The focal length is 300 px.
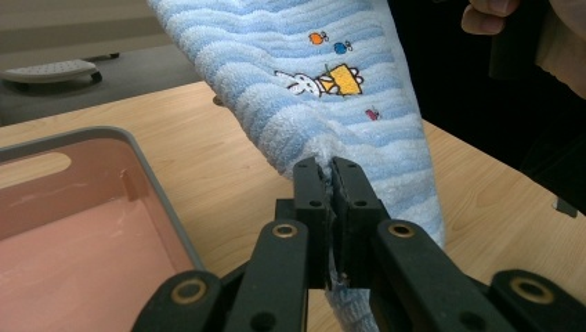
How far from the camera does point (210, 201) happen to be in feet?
1.090

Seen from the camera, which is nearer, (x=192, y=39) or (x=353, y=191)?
(x=353, y=191)

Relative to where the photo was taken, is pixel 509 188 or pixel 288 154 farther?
pixel 509 188

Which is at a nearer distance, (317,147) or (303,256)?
(303,256)

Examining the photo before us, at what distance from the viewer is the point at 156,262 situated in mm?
269

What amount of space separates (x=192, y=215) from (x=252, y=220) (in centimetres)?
6.3

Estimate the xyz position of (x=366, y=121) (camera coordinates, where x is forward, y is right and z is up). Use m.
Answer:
(0.170, 0.043, 0.025)

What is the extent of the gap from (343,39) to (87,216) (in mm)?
295

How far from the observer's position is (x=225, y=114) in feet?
1.541

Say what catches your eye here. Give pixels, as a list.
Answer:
- blue-and-white striped towel [332,89]

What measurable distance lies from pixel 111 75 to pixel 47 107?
0.396 meters

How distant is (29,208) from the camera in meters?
0.274

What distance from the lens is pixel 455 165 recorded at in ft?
1.368

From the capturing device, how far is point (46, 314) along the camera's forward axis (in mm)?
230

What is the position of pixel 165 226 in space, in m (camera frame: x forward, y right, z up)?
(0.235, -0.100, -0.048)

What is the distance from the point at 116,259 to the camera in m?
0.268

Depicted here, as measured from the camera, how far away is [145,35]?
1284 millimetres

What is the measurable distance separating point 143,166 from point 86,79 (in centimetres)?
181.4
